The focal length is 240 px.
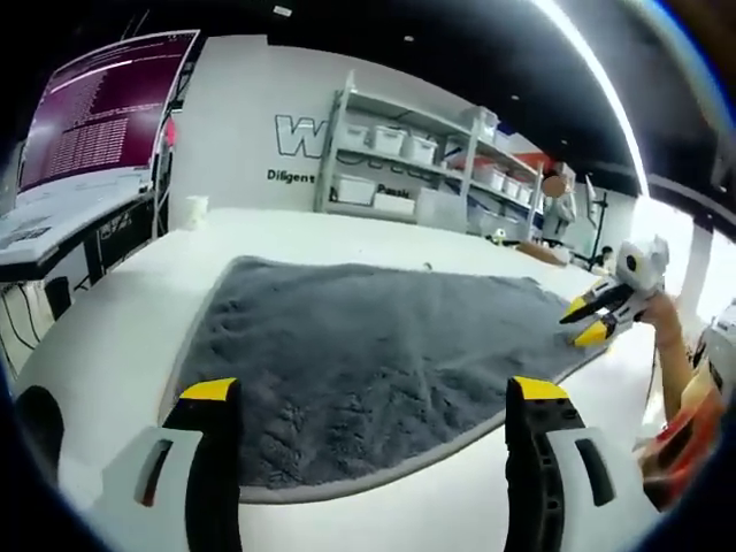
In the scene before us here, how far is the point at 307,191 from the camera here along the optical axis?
2560 millimetres

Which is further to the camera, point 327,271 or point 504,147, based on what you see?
point 504,147

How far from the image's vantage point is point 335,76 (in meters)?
2.111

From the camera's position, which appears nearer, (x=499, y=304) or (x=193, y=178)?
(x=499, y=304)

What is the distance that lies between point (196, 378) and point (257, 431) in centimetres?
6.4

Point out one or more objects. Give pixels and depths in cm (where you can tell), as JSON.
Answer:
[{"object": "grey towel", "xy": [380, 345], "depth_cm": 22.3}, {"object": "white table", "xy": [104, 345]}, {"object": "monitor", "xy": [104, 115]}]

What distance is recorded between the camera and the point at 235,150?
205.1 centimetres

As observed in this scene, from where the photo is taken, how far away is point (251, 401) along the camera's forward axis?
12.9 centimetres

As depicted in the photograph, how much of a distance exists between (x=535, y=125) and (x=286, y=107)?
12.291 feet

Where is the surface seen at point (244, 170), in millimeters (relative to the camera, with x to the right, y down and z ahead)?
(-1387, -1129, 2194)

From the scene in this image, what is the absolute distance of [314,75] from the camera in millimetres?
2028

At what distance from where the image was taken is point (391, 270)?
0.439m

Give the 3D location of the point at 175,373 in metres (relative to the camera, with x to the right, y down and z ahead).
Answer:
(-0.148, 0.073, 0.127)

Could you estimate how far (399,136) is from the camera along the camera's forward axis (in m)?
2.035

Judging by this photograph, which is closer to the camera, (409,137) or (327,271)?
(327,271)

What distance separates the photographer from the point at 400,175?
2.879 m

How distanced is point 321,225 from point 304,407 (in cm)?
69.7

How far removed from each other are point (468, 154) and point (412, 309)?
107.00 inches
